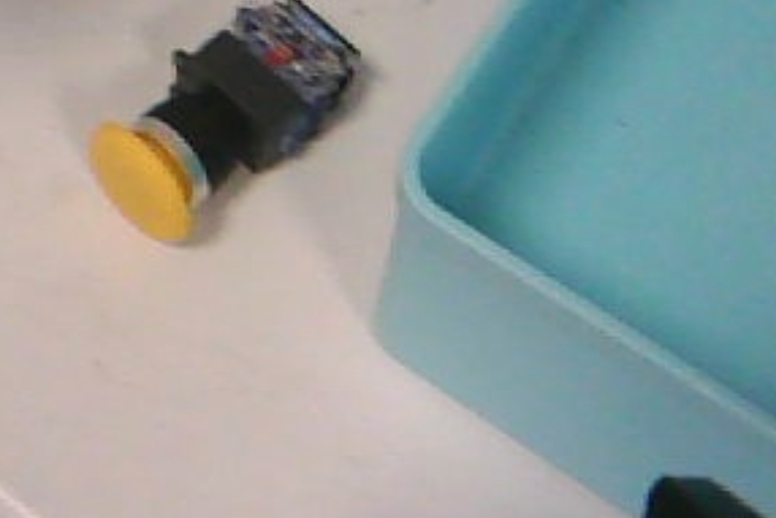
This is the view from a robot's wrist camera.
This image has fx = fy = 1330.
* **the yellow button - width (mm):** 38
